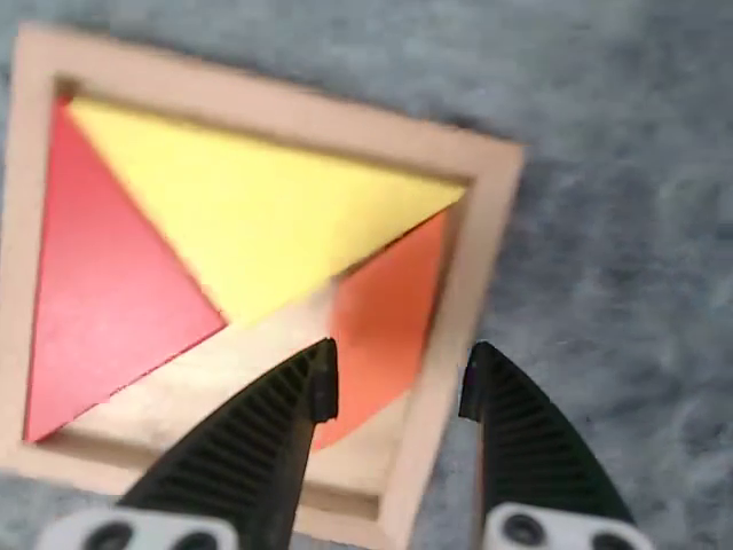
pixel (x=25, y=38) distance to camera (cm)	12
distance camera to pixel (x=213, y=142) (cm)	12
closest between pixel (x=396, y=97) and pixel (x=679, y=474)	pixel (x=396, y=97)
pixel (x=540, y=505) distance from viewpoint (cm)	8
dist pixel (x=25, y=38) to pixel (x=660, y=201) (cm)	16
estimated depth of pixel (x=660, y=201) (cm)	14
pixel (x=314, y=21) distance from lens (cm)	13
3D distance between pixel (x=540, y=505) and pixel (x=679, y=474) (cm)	10
